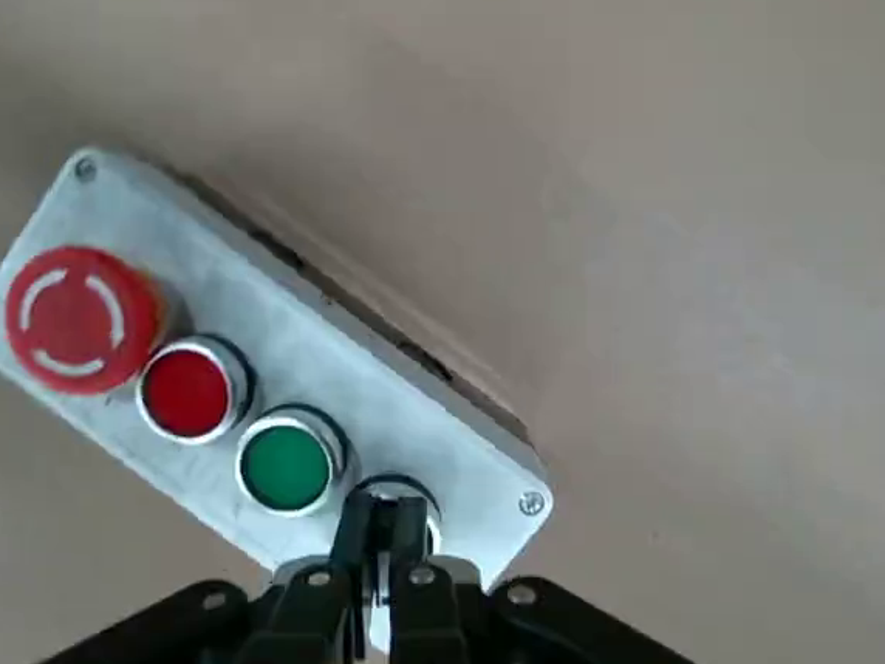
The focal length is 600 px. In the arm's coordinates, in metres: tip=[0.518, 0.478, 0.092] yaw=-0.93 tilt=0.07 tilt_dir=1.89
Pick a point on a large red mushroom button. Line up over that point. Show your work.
Large red mushroom button: pixel (71, 318)
Spot straight below the gripper: (415, 434)
Offset right in the image ≈ -0.078 m
Offset up in the image ≈ 0.054 m
Image right, in the arm's axes = (cos(yaw), sin(yaw)) = (cos(-0.93), sin(-0.93)) = (0.598, -0.802)
Image up, in the arm's axes = (-sin(yaw), cos(yaw)) = (0.802, 0.598)
Move = offset right × image right + offset up × image up = -0.078 × (0.598, -0.802) + 0.054 × (0.802, 0.598) = (-0.003, 0.095) m
Target = tip + move = (0.518, 0.478) + (-0.003, 0.095) = (0.515, 0.573) m
Distance to move = √((-0.003)² + 0.095²) = 0.095 m
Lined up already (within 0.02 m)? 0.095 ≥ 0.02, so no
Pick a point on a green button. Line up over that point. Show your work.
Green button: pixel (290, 463)
Spot straight below the gripper: (415, 434)
Offset right in the image ≈ -0.027 m
Offset up in the image ≈ 0.016 m, after correcting for the viewing angle (in raw pixels, the point is below the landing spot)
Image right, in the arm's axes = (cos(yaw), sin(yaw)) = (cos(-0.93), sin(-0.93)) = (0.598, -0.802)
Image up, in the arm's axes = (-sin(yaw), cos(yaw)) = (0.802, 0.598)
Move = offset right × image right + offset up × image up = -0.027 × (0.598, -0.802) + 0.016 × (0.802, 0.598) = (-0.003, 0.031) m
Target = tip + move = (0.518, 0.478) + (-0.003, 0.031) = (0.515, 0.509) m
Distance to move = √((-0.003)² + 0.031²) = 0.031 m
Lined up already (within 0.02 m)? 0.031 ≥ 0.02, so no
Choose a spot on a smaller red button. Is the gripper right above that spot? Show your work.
Smaller red button: pixel (189, 392)
Spot straight below the gripper: (415, 434)
Offset right in the image ≈ -0.053 m
Offset up in the image ≈ 0.034 m
Image right, in the arm's axes = (cos(yaw), sin(yaw)) = (cos(-0.93), sin(-0.93)) = (0.598, -0.802)
Image up, in the arm's axes = (-sin(yaw), cos(yaw)) = (0.802, 0.598)
Move = offset right × image right + offset up × image up = -0.053 × (0.598, -0.802) + 0.034 × (0.802, 0.598) = (-0.004, 0.063) m
Target = tip + move = (0.518, 0.478) + (-0.004, 0.063) = (0.514, 0.541) m
Distance to move = √((-0.004)² + 0.063²) = 0.063 m
Lined up (within 0.02 m)? 0.063 ≥ 0.02, so no
